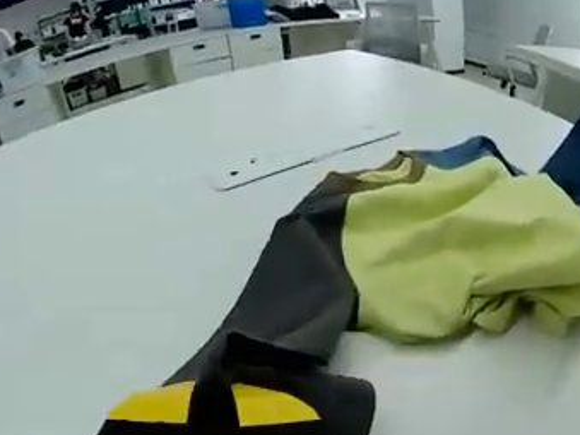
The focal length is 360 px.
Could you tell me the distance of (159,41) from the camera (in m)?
2.20

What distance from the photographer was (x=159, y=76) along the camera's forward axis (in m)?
2.32

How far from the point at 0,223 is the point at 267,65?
791mm

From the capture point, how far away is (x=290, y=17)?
2417 millimetres

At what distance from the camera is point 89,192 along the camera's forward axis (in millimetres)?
436

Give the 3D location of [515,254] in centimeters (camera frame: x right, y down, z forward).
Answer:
(17.1, 2.4, 23.0)

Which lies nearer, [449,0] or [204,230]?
[204,230]

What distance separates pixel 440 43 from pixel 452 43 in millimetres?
243

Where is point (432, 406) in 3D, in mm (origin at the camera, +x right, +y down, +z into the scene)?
(95, 113, 192)

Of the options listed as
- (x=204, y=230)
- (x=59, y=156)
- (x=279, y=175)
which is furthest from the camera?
(x=59, y=156)

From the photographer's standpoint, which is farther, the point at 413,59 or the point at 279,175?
the point at 413,59

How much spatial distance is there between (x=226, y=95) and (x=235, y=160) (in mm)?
336

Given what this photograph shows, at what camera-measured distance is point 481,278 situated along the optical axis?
0.756 feet

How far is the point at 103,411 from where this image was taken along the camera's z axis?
19.5 cm

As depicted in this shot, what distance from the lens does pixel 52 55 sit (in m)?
3.91

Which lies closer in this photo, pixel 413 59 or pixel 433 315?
pixel 433 315

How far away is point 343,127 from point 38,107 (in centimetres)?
196.1

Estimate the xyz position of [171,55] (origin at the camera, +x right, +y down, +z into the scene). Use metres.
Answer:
(-0.686, -1.020, 2.006)

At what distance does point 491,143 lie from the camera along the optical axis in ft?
1.43

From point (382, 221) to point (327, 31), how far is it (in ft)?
8.93

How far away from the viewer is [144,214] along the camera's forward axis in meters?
0.38

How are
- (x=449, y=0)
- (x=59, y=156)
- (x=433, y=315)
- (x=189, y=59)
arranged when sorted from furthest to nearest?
(x=449, y=0) → (x=189, y=59) → (x=59, y=156) → (x=433, y=315)

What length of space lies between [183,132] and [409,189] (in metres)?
0.39
